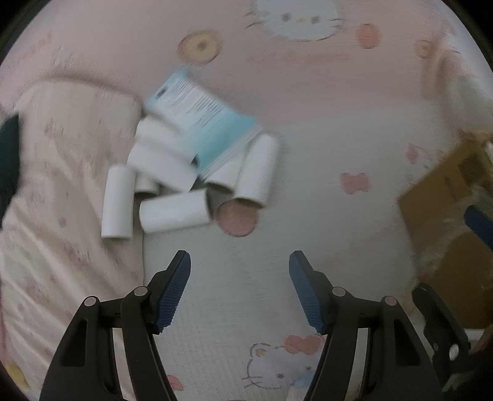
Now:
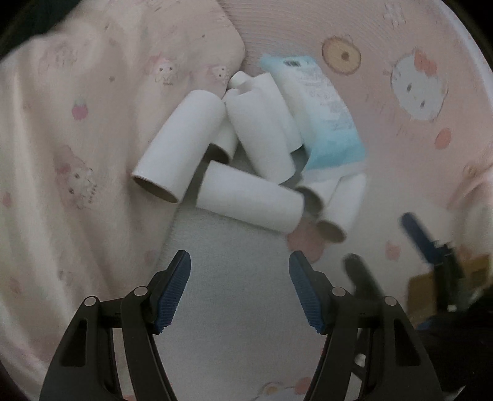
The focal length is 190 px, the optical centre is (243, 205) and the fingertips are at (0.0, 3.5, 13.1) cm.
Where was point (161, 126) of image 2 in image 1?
[105, 200]
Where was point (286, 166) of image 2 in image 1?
[187, 176]
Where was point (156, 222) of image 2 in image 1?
[128, 254]
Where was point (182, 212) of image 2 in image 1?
[146, 240]
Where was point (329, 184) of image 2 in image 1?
[229, 166]
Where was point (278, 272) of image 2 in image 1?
[224, 254]
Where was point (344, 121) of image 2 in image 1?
[210, 111]
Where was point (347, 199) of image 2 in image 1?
[250, 169]
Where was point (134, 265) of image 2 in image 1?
[126, 282]
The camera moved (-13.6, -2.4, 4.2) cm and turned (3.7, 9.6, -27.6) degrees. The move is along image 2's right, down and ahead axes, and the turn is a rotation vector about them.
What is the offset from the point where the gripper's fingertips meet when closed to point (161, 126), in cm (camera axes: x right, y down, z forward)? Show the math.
Match in image 1: (105, 200)
Lens distortion: too large to triangulate
Depth ~ 14.4 cm
Right of the camera ~ -7.1 cm
Down from the camera ~ -6.9 cm
Offset = (right, down, depth) - fingertips = (-7.1, -6.9, 14.4) - (0.0, 3.5, 13.1) = (-7.1, -10.4, 1.3) cm
Would closing now pinch that exact spot? no
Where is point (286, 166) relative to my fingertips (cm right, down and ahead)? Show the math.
Match in image 1: (187, 176)
Lens distortion: small
Without the rotation = (187, 176) rotated by (-3.7, -9.6, 27.6) degrees = (171, 155)
Disparity in x = 171 - 286 = -115 px
Pixels from centre = 171 - 243 = -72 px
Depth = (focal length * move right - pixels from centre * move ahead) / disparity = (190 * (-13.6) - (-72) * 4.2) / (-115) = (-2584 - (-302.4)) / (-115) = -2281.6 / (-115) = 19.8 cm
Right of the camera ~ 4.7 cm
Down from the camera ~ -4.2 cm
Offset = (right, down, depth) - fingertips = (4.7, -4.2, 19.8) - (0.0, 3.5, 13.1) = (4.7, -7.7, 6.7) cm
Would closing now pinch that exact spot? no
